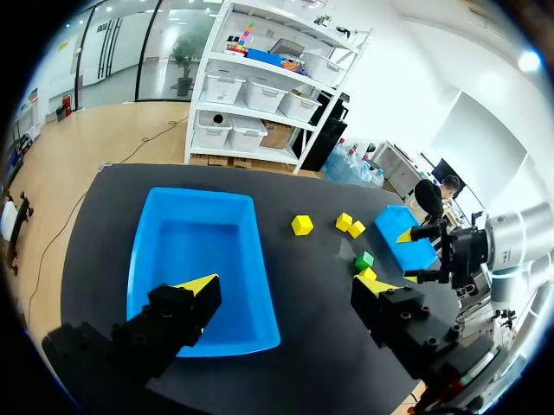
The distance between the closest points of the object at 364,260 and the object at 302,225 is 5.0 inches.
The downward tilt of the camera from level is 42°.
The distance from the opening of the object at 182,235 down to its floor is 2.7 inches.
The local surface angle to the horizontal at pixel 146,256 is 87°.
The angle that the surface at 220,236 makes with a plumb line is 89°.
